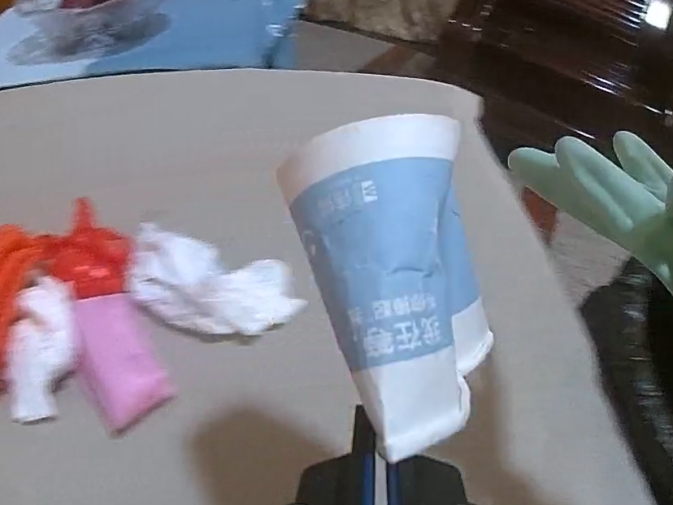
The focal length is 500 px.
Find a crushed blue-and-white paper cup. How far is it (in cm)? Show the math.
Location: (388, 289)
Endpoints: (356, 122), (466, 421)
Apparent size = sqrt((466 - 356)**2 + (421 - 122)**2) = 319 px
Physical size ~ 6.9 cm
Depth = focal length * physical size / apparent size = 500 * 6.9 / 319 = 10.8 cm
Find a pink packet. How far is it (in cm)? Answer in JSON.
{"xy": [123, 363], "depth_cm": 24.5}
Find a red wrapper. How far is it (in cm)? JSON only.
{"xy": [91, 257], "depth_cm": 28.1}
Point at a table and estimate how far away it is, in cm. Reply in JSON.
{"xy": [180, 127], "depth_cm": 44.8}
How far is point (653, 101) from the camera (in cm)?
120.4
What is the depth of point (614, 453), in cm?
28.3
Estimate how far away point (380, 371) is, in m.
0.099
